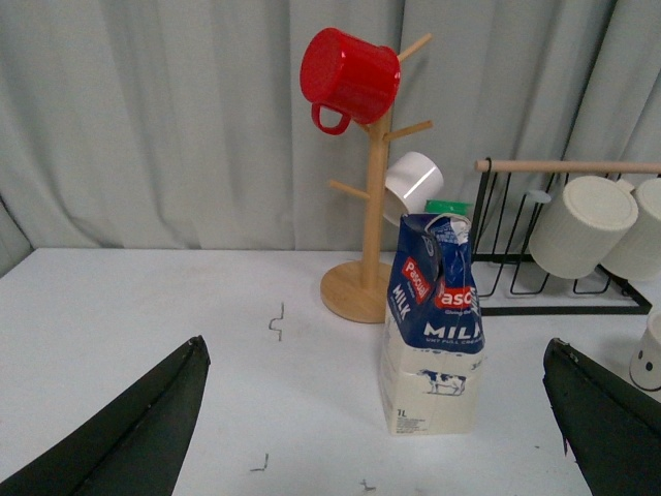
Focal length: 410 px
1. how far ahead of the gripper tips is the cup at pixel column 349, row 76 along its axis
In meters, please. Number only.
0.302
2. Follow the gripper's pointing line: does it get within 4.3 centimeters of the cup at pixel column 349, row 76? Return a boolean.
True
